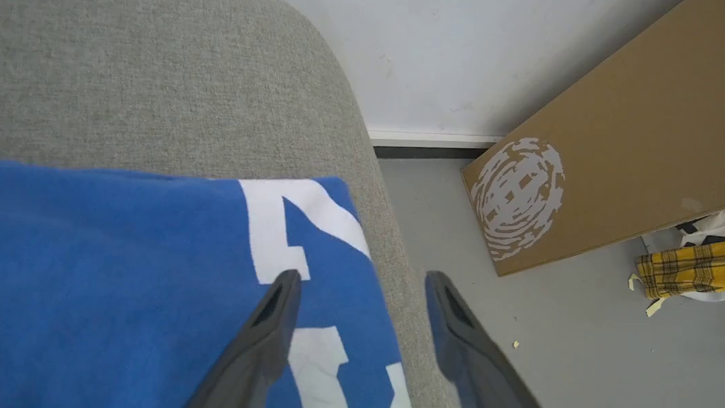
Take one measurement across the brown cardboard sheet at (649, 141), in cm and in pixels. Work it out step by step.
Real size ≈ 23.9 cm
Endpoints: (621, 48), (674, 223)
Size in pixels = √((674 - 621)² + (223 - 48)²) = 183 px
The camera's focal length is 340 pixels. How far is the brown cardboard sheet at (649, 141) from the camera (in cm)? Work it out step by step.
Distance = focal length × real size / size in pixels = 340 × 23.9 / 183 = 44.4 cm
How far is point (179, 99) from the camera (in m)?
0.162
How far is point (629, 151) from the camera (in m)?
0.444
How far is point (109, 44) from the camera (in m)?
0.157
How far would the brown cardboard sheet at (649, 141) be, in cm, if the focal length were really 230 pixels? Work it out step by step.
Distance = focal length × real size / size in pixels = 230 × 23.9 / 183 = 30.0 cm
